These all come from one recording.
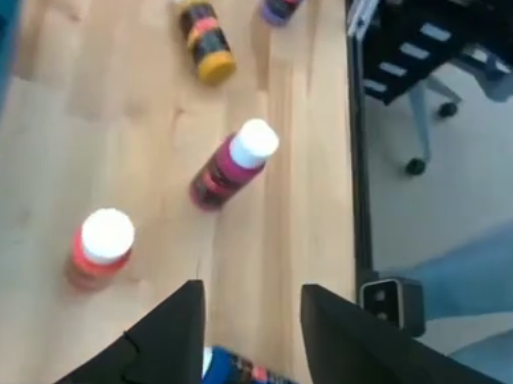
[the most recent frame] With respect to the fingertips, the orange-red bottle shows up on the left side of the frame.
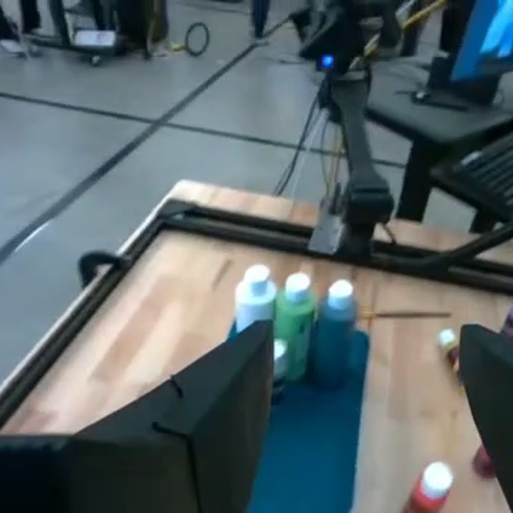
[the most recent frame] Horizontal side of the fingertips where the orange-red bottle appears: right
